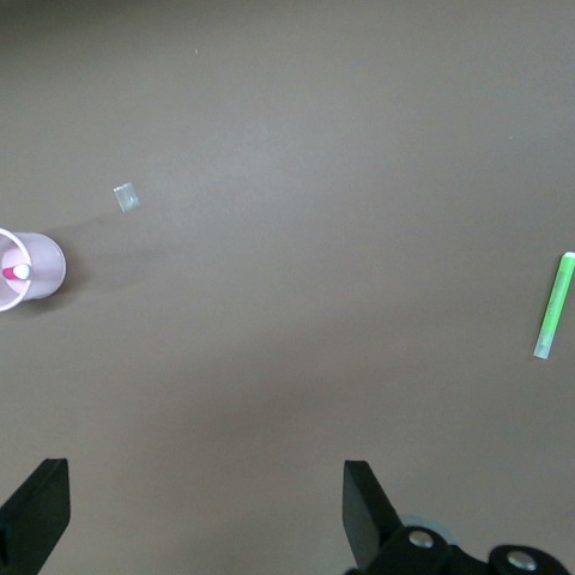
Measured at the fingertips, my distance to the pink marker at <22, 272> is 36.6 centimeters.
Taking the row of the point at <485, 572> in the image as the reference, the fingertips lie above it.
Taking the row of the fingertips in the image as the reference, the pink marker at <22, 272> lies above it.
